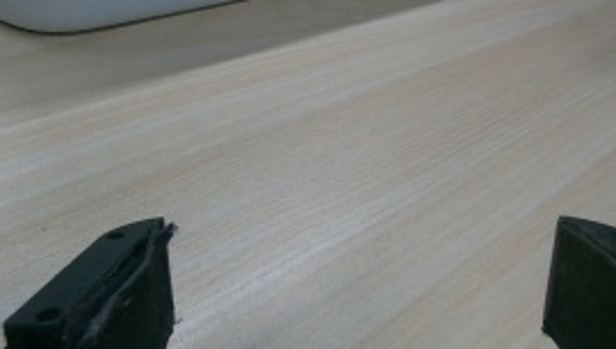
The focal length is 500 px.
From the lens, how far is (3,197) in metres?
0.14

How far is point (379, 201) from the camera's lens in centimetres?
17.8

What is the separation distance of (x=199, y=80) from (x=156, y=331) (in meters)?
0.12

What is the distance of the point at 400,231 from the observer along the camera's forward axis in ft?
0.56

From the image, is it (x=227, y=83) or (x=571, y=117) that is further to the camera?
(x=571, y=117)

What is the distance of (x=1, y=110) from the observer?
0.16 metres

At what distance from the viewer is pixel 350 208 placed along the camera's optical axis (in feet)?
0.57

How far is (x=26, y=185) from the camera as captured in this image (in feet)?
0.48

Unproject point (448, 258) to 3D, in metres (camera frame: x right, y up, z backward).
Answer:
(0.049, -0.030, -0.170)

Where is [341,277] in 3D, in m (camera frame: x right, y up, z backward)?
(0.011, -0.032, -0.154)

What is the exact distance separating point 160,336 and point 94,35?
0.466ft

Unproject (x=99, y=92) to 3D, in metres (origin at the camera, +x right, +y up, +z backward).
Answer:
(-0.072, 0.028, -0.175)

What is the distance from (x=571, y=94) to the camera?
0.26 m

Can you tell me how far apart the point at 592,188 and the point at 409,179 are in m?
0.09

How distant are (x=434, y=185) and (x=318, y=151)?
47 mm

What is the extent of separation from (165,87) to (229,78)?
0.083 feet

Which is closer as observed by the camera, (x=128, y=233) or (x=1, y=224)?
(x=128, y=233)

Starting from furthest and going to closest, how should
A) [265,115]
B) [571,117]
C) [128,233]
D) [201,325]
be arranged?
[571,117] → [265,115] → [201,325] → [128,233]

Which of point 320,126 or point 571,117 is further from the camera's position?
point 571,117

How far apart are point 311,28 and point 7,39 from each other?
121mm

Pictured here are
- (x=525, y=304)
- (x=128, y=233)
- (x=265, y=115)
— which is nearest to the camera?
(x=128, y=233)

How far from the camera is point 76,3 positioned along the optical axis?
175 mm

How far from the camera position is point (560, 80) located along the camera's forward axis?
26.7 cm
